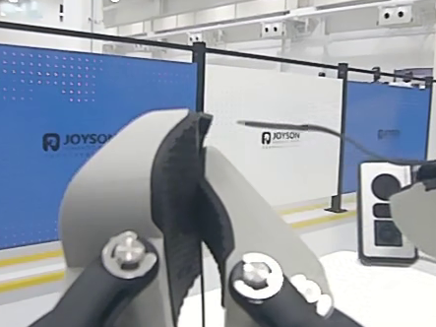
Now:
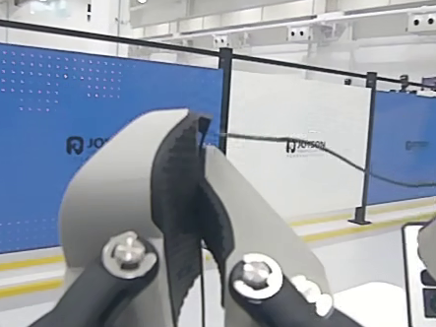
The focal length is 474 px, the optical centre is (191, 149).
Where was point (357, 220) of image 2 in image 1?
[334, 208]
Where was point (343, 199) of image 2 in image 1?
[320, 188]
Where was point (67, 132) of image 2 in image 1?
[43, 129]
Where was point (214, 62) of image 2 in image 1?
[188, 56]
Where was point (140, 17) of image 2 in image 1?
[113, 16]
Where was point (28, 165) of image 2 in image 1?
[5, 164]
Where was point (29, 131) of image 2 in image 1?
[5, 129]
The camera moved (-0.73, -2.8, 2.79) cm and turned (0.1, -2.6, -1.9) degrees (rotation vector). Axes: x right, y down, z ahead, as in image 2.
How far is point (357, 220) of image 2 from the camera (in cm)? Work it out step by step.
In image 1: (334, 208)
Lens distortion: small
Without the rotation = (334, 208) rotated by (-0.1, 2.6, 1.9) degrees = (356, 215)
Shift in y = 215 - 220 = -5 px, too small to triangulate
Depth by eye ≈ 353.1 cm
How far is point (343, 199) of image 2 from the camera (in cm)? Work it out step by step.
In image 1: (320, 188)
Lens distortion: small
Without the rotation = (320, 188) rotated by (-0.1, 2.6, 1.9) degrees = (342, 194)
Shift in y = 194 - 199 = -5 px, too small to triangulate
Depth by eye ≈ 343.7 cm
